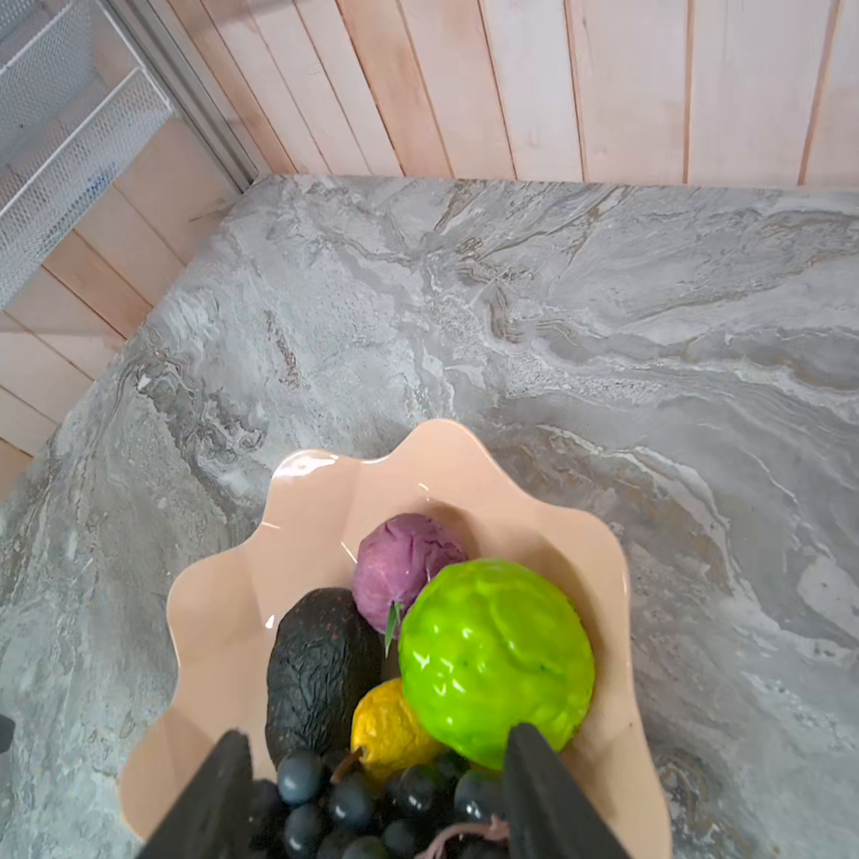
Prompt: Should the gripper head right in the camera's view if it wants to get sideways closer to the bumpy green fruit seen at <494, 647>?
Response: Yes.

Prompt: To tow the bumpy green fruit seen at <494, 647> farther from the dark avocado seen at <328, 647>, which way should the robot drag it, left or right?
Response: Right.

